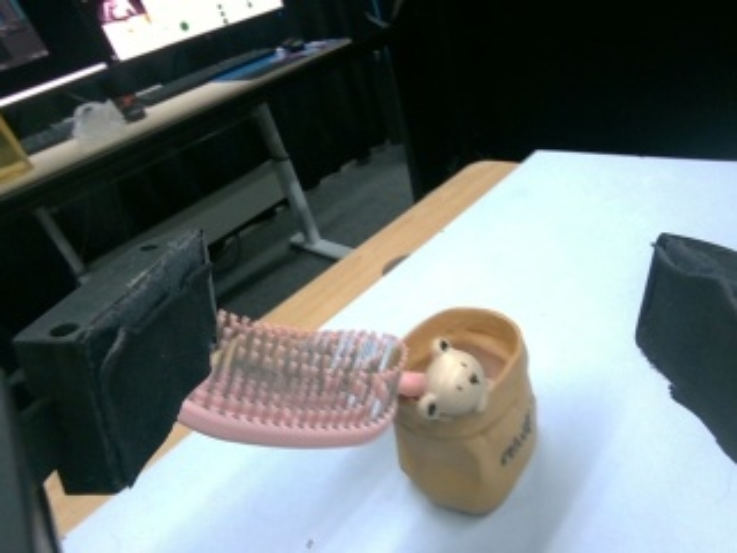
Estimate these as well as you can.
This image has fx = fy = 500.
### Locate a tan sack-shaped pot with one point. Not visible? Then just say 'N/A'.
(x=470, y=422)

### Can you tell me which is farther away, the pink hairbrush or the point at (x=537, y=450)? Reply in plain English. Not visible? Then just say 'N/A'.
The point at (x=537, y=450) is further away.

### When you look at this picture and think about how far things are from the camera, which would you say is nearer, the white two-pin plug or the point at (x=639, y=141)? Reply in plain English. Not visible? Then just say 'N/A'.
N/A

